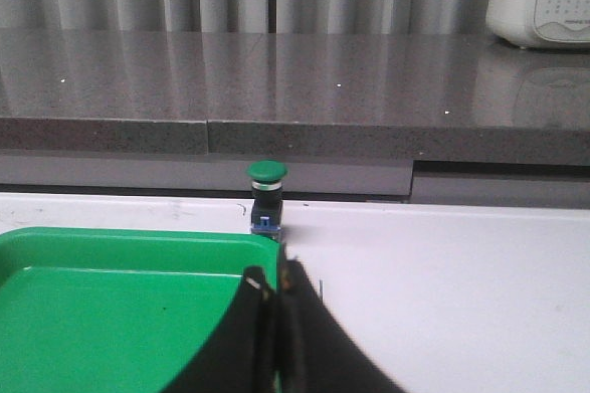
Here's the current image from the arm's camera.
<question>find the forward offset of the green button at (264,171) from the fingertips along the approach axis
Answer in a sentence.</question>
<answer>Along the gripper's pointing direction, the green button at (264,171) lies ahead of the fingertips by 33.1 centimetres.</answer>
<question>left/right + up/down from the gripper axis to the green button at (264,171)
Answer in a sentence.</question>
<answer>In the gripper's own frame, pointing the fingers straight at the green button at (264,171) calls for a shift of 0.6 centimetres left and 9.4 centimetres down.</answer>
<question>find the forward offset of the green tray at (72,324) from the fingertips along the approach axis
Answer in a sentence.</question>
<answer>Along the gripper's pointing direction, the green tray at (72,324) lies ahead of the fingertips by 21.2 centimetres.</answer>
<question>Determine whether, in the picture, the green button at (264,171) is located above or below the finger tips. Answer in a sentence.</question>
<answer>The green button at (264,171) appears above the finger tips in the picture.</answer>
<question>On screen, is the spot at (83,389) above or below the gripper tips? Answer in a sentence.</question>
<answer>The spot at (83,389) appears below the gripper tips in the image.</answer>
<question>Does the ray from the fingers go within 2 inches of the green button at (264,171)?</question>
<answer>no</answer>
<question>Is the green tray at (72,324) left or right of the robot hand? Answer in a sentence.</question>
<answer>In this image, the green tray at (72,324) sits on the gripper's left.</answer>
